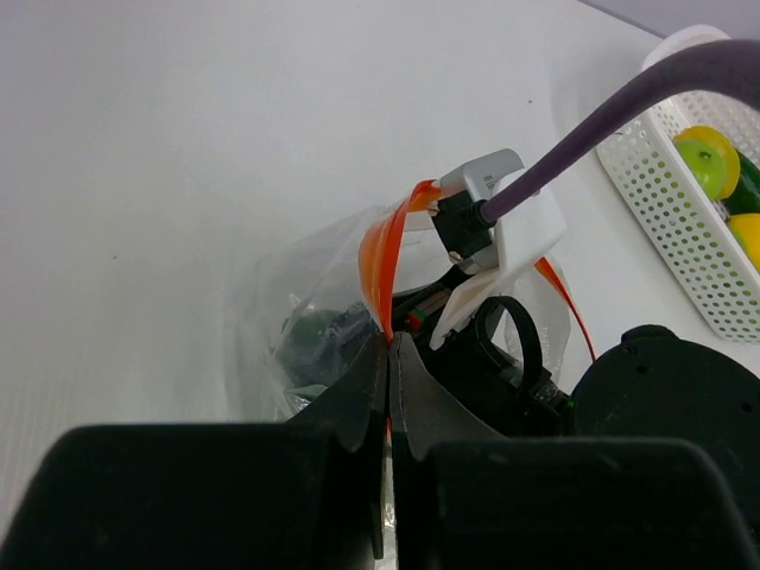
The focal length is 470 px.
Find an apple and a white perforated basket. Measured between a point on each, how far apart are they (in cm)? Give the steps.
Apple: at (708, 166), depth ≈ 45.6 cm
White perforated basket: at (684, 226), depth ≈ 45.7 cm
Gap across the image ≈ 6.3 cm
Depth gap = 45.7 - 45.6 = 0.1 cm
Distance = sqrt(gap across the image^2 + depth gap^2) = sqrt(6.3^2 + 0.1^2) = 6.3 cm
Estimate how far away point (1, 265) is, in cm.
26.9
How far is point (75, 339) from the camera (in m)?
0.27
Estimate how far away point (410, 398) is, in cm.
9.4
